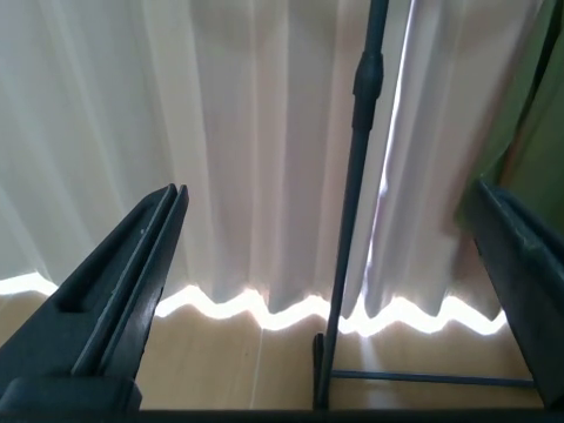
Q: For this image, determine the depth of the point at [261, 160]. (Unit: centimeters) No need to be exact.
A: Estimated at 81 centimetres.
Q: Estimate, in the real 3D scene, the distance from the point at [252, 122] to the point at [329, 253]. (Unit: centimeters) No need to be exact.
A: That's roughly 38 centimetres.
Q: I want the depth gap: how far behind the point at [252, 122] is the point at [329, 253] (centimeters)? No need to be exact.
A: Roughly 18 centimetres.
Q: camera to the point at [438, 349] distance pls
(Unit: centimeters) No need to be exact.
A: Roughly 99 centimetres.
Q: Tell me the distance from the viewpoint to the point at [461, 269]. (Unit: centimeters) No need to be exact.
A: I'd estimate 96 centimetres.
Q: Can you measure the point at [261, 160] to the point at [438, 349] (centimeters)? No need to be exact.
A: About 69 centimetres, straight-line.
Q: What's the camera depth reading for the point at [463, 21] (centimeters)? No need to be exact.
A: Somewhere near 60 centimetres.
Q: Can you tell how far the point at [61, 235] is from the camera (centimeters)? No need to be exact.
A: I'd say 103 centimetres.
